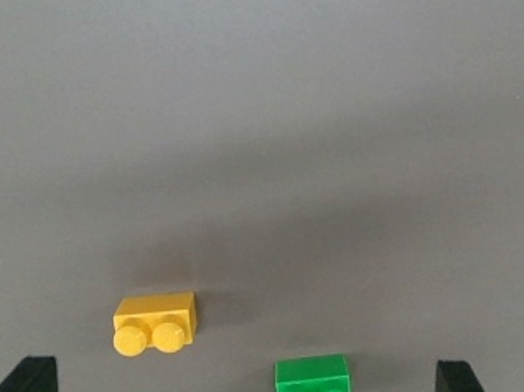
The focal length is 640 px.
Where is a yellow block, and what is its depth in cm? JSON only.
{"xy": [162, 322], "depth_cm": 52.1}
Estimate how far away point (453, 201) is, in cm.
55.8
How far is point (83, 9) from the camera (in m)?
0.52
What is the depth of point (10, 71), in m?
0.52
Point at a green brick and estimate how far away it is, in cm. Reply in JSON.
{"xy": [308, 384], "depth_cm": 54.2}
